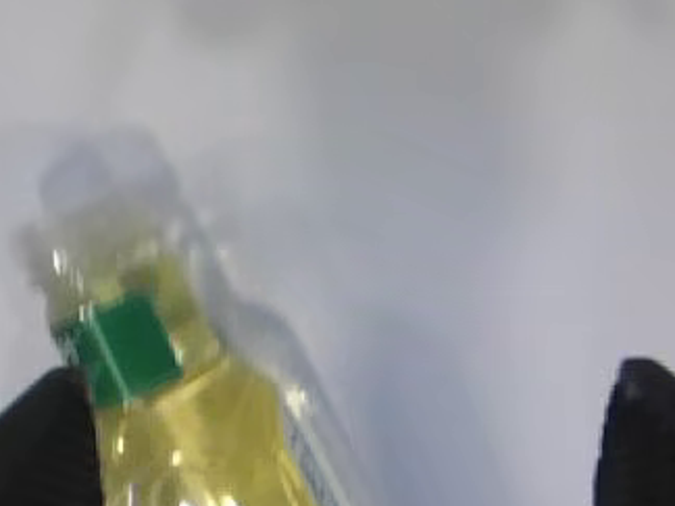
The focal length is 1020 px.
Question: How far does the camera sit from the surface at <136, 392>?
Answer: Approximately 277 mm.

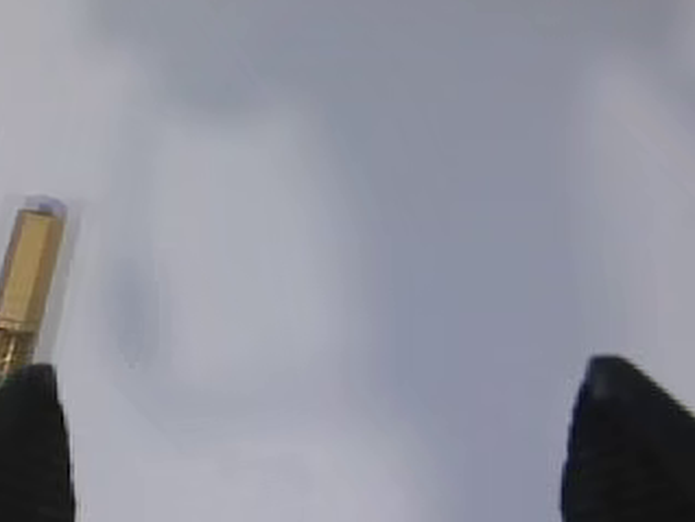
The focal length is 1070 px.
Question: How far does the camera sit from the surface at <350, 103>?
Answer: Approximately 304 mm.

